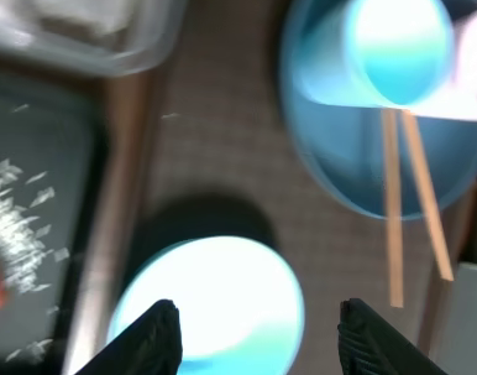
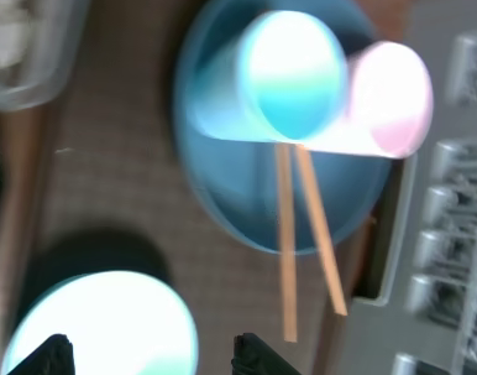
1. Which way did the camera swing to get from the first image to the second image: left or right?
right
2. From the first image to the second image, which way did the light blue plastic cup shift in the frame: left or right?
left
